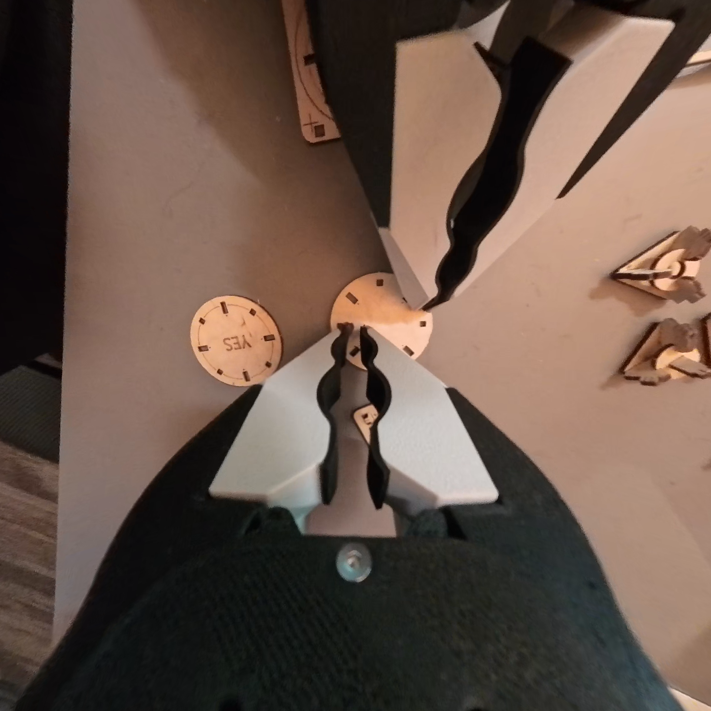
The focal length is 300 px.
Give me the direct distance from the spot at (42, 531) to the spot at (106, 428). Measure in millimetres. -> around 1849 millimetres
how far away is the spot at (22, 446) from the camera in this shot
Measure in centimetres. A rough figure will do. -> around 29 centimetres
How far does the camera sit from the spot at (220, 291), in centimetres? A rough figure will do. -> around 16 centimetres
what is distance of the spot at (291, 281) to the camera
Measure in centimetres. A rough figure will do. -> around 16 centimetres
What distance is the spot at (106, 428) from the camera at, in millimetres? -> around 200 millimetres
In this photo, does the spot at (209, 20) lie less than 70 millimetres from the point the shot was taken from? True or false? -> false
